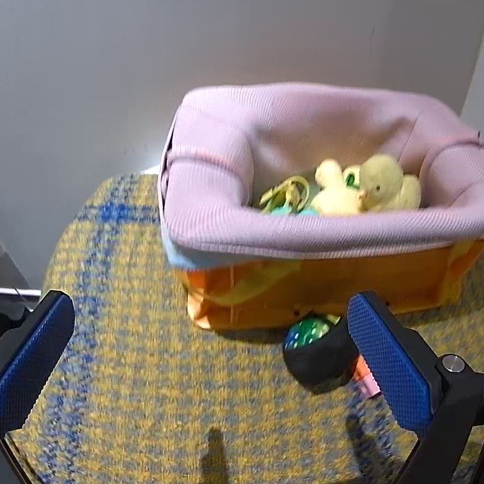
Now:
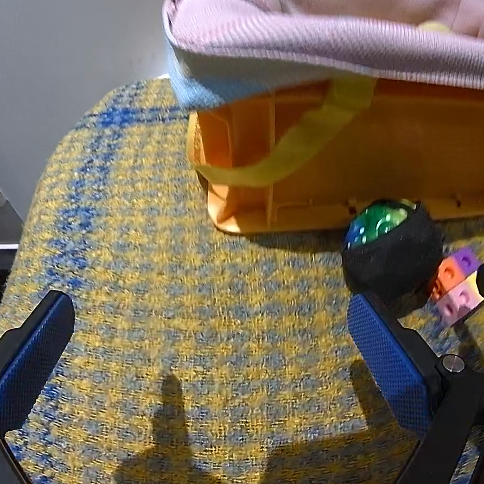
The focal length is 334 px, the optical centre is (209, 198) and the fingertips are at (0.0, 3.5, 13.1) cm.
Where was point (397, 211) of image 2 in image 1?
[322, 326]
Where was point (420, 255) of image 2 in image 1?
[334, 357]
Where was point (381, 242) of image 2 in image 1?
[306, 348]
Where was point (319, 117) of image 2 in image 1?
[265, 272]
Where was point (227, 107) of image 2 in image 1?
[202, 271]
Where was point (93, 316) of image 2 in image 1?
[103, 384]
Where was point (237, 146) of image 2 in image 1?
[209, 283]
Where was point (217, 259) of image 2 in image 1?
[193, 347]
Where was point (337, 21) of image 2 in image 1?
[279, 223]
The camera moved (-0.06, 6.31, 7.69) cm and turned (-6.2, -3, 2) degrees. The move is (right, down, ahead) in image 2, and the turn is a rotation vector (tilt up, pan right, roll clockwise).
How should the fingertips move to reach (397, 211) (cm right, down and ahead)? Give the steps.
Match in image 1: (322, 326)
Lens distortion: too large to triangulate
Depth by eye ≈ 16.3 cm
Right of the camera ≈ 10.4 cm
Down from the camera ≈ 0.7 cm
From the fingertips = (right, down, depth) - fingertips = (10.4, 0.7, 16.3) - (0.0, 3.5, 13.1) = (10.4, -2.8, 3.2) cm
Would the fingertips close on that exact spot? no
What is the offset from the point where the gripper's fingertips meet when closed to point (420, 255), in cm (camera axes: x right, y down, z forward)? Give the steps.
Match in image 1: (334, 357)
Lens distortion: too large to triangulate
Depth by eye ≈ 14.7 cm
Right of the camera ≈ 11.0 cm
Down from the camera ≈ 3.0 cm
From the fingertips = (right, down, depth) - fingertips = (11.0, 3.0, 14.7) - (0.0, 3.5, 13.1) = (11.0, -0.5, 1.6) cm
Would the fingertips close on that exact spot? no
